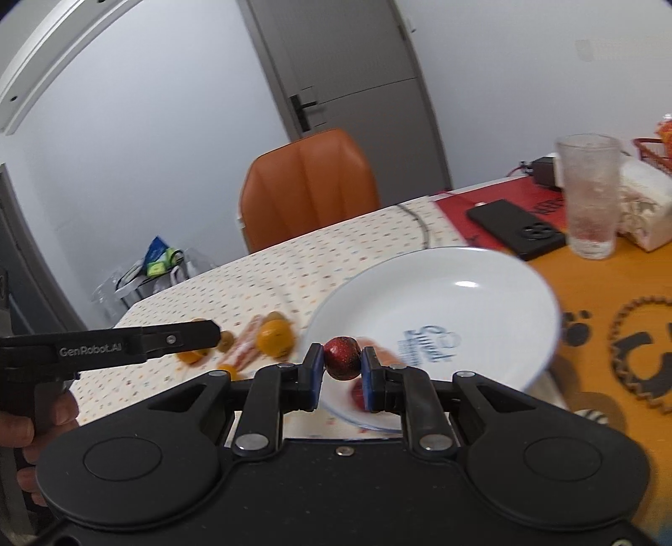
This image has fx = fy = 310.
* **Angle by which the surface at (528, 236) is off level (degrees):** 2
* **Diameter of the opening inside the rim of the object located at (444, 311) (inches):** 7.6
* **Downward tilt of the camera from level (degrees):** 27
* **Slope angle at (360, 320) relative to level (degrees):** 38
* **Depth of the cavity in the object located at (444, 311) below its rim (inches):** 1.3
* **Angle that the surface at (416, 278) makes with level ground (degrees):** 41
